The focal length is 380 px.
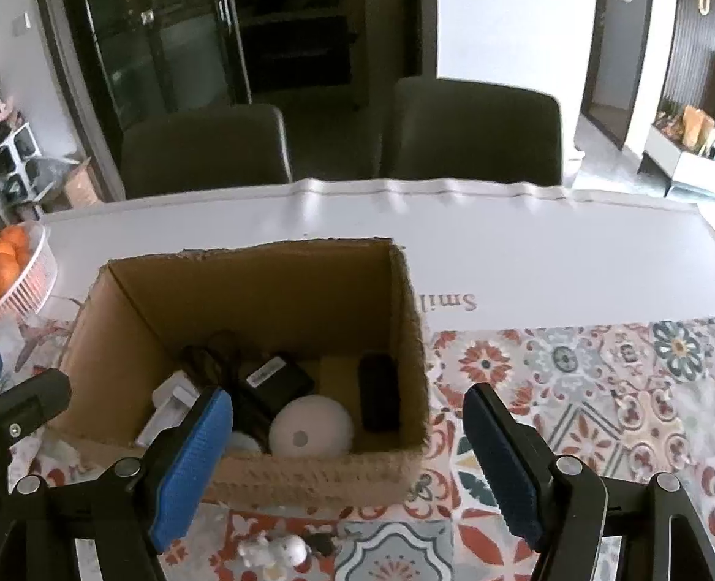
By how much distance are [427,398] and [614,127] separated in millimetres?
3450

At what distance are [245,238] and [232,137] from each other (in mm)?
228

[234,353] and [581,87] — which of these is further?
[581,87]

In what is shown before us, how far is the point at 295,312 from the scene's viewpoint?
11.89 inches

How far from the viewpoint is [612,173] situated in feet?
6.771

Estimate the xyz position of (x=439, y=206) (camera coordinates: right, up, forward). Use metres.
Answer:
(0.120, 0.122, 0.534)

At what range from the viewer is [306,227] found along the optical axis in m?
0.516

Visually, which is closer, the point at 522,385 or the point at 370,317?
the point at 370,317

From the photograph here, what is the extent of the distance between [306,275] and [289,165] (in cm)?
42.1

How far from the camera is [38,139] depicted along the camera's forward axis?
1.255 meters

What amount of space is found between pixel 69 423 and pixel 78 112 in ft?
5.598

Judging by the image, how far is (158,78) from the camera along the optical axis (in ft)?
4.116

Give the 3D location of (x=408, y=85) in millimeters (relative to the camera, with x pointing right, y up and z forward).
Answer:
(104, 405, 665)

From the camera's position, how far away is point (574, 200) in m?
0.542

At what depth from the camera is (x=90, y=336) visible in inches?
8.92

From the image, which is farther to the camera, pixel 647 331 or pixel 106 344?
pixel 647 331

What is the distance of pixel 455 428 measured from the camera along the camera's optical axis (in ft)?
1.022
